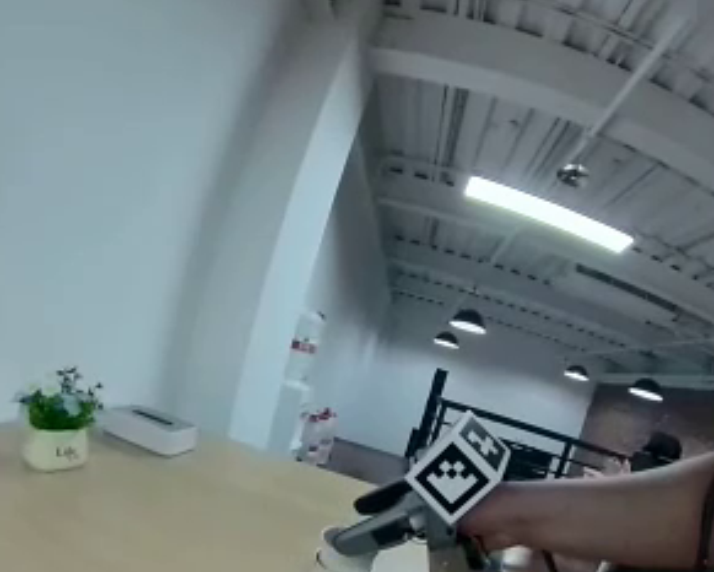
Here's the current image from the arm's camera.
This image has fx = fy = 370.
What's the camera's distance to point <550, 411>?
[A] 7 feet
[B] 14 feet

[B]

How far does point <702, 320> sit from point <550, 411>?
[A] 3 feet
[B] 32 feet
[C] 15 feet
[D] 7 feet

[D]

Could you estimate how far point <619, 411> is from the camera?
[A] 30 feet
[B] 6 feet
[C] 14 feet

[C]

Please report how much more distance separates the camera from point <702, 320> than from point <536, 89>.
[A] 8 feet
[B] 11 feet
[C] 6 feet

[C]

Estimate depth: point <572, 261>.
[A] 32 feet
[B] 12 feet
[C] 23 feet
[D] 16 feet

[B]

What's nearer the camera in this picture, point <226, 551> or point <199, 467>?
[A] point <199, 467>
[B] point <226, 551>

[B]

